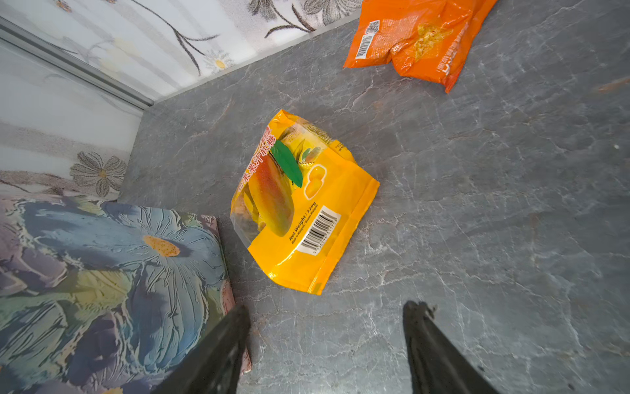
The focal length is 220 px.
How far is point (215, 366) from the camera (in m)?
0.077
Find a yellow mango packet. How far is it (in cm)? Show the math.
Location: (305, 193)
Edge pixels: (261, 268), (332, 139)
Size in the image = sqrt((332 - 261)^2 + (268 - 139)^2) = 147 px
True size ≈ 14.0 cm
Depth = focal length * true size / size in the image = 220 * 14.0 / 147 = 21.0 cm
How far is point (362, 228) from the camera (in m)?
0.246
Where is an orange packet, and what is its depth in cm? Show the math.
Location: (418, 34)
Edge pixels: (360, 18), (471, 46)
Size in the image = sqrt((471 - 360)^2 + (46 - 18)^2) = 114 px
True size ≈ 12.9 cm
Depth = focal length * true size / size in the image = 220 * 12.9 / 114 = 24.9 cm
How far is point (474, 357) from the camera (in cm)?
17.9
